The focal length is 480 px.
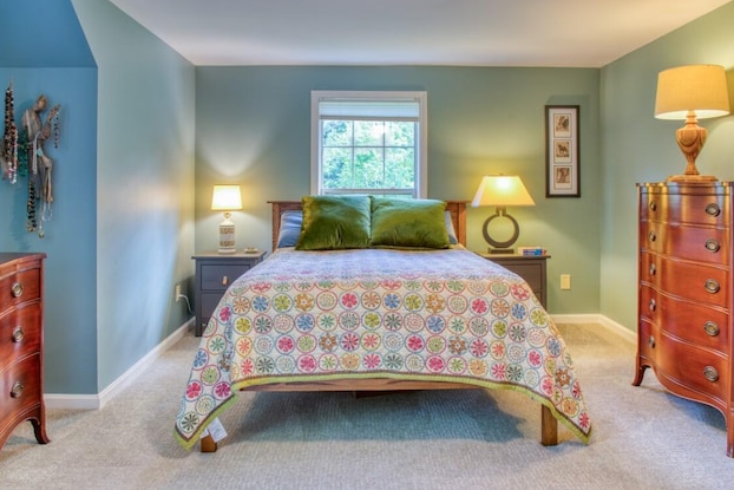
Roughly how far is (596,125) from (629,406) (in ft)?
8.50

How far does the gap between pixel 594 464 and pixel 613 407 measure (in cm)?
66

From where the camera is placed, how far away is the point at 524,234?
166 inches

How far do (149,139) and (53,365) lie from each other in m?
1.49

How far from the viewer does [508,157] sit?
4183mm

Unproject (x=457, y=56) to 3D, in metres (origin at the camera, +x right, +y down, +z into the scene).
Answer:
(0.72, -1.50, 3.85)

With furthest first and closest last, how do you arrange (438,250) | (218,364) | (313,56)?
(313,56)
(438,250)
(218,364)

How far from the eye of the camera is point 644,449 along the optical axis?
2090mm

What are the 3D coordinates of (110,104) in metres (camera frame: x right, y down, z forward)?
(-1.42, -0.77, 2.67)

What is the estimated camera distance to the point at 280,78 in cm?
410

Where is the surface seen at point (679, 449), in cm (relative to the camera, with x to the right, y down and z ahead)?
(135, 89, 210)

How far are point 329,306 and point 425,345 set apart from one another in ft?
1.47

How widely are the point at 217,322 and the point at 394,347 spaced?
30.1 inches

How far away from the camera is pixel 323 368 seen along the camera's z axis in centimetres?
207

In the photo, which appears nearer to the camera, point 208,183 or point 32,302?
point 32,302

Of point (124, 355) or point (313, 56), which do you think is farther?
point (313, 56)

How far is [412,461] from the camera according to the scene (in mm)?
1990

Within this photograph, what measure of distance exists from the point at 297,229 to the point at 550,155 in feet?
7.46

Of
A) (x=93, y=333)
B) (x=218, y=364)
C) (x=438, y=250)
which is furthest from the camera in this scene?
(x=438, y=250)

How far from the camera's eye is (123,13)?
2.85 meters

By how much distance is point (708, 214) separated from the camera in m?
2.23

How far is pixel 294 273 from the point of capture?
2.30 metres

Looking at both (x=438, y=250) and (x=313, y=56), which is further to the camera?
(x=313, y=56)
